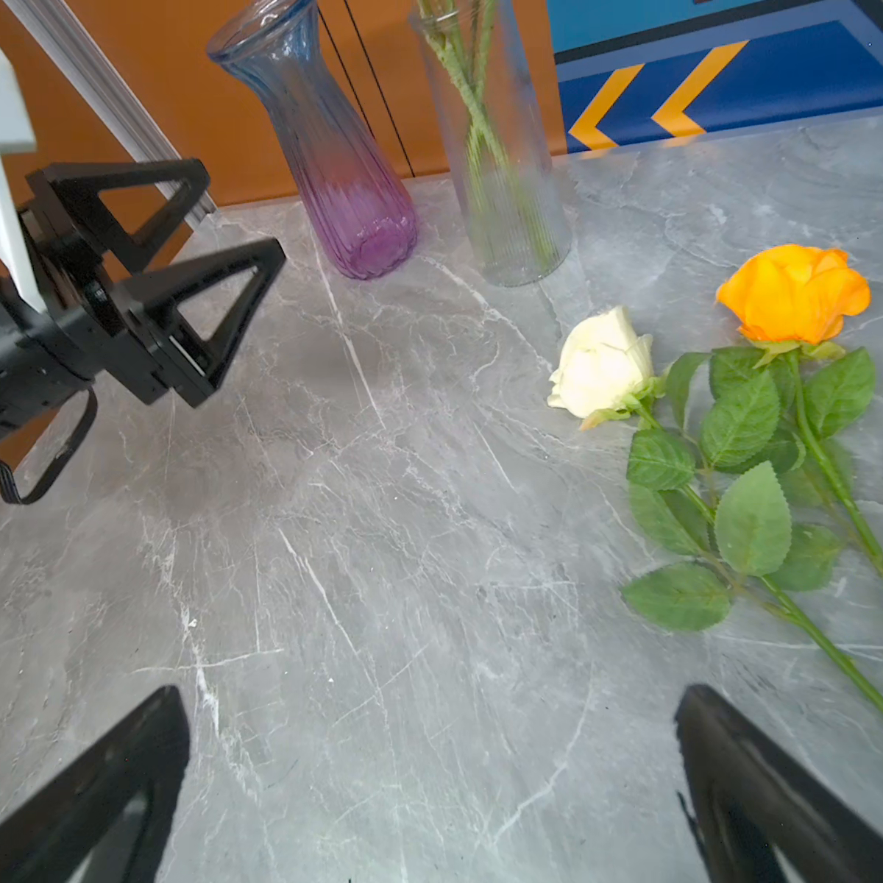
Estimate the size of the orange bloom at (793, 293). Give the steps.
True size ≈ 6.2 cm
Edge pixels: (763, 251), (827, 339)
Size in pixels = √((827 - 763)² + (339 - 251)²) = 109 px
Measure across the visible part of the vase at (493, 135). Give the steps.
True size ≈ 7.3 cm
Edge pixels: (445, 148), (540, 123)
Size in pixels = √((540 - 445)² + (148 - 123)²) = 98 px
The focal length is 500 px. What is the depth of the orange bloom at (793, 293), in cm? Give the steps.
Distance = focal length × true size / size in pixels = 500 × 6.2 / 109 = 28.4 cm
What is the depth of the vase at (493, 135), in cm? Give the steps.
Distance = focal length × true size / size in pixels = 500 × 7.3 / 98 = 37.2 cm
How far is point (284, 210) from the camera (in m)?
0.700
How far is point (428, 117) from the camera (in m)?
0.585
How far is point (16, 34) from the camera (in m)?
0.622
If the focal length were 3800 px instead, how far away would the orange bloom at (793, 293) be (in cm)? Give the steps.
Distance = focal length × true size / size in pixels = 3800 × 6.2 / 109 = 216.1 cm
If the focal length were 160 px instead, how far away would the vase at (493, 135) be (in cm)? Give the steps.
Distance = focal length × true size / size in pixels = 160 × 7.3 / 98 = 11.9 cm
